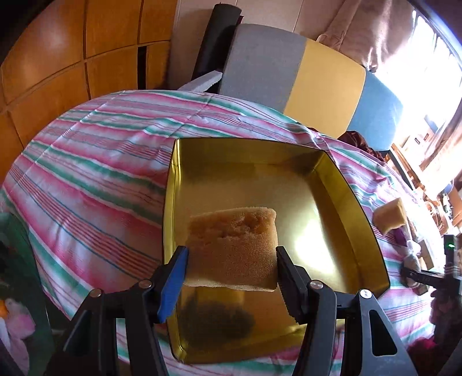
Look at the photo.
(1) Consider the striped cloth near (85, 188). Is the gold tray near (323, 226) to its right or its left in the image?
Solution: right
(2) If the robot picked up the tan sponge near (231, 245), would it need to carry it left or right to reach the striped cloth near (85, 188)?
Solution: left
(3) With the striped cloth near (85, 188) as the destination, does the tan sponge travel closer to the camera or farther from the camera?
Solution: farther
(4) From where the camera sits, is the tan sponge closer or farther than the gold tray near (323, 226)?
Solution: closer
